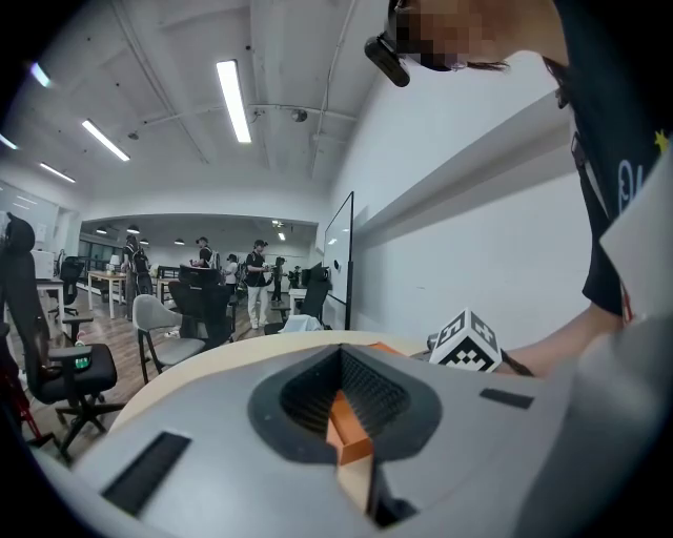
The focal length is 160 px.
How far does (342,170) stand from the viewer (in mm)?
2214

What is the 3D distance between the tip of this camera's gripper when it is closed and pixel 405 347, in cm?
65.7

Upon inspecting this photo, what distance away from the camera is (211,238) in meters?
4.25

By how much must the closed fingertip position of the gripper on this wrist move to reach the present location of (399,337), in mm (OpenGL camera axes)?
(304, -299, -624)

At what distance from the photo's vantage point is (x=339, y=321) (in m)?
2.32

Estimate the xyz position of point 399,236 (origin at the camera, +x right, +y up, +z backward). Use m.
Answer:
(0.438, 0.224, -1.072)

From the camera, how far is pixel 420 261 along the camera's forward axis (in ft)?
2.82

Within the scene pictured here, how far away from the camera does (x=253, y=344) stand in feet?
1.75

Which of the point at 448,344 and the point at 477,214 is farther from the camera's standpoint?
the point at 477,214

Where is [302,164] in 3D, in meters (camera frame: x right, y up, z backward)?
(-0.713, 2.127, -2.856)

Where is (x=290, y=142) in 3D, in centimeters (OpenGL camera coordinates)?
(-79.7, 216.6, -223.7)

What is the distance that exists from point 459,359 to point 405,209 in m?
1.01

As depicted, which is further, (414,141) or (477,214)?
(414,141)

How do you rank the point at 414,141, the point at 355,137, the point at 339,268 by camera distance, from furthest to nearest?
the point at 355,137 > the point at 339,268 > the point at 414,141

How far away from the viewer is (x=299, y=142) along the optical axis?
2.25 meters

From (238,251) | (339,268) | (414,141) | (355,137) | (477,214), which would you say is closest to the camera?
(477,214)

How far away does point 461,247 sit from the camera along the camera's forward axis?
1.966 ft

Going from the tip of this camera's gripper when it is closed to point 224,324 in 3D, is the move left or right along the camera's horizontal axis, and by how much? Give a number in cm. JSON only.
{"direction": "left", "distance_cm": 106.8}

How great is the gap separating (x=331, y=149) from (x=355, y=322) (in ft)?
8.69

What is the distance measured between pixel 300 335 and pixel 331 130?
257.7 centimetres

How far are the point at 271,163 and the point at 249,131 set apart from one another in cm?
115.3

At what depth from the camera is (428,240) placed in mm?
800

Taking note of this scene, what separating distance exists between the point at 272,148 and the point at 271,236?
10.294 feet

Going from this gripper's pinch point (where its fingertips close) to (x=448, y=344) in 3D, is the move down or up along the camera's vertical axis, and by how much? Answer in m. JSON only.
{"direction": "down", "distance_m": 0.037}

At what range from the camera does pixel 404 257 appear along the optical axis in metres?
1.00

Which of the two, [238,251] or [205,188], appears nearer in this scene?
[205,188]

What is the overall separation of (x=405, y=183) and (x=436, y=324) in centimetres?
75.1
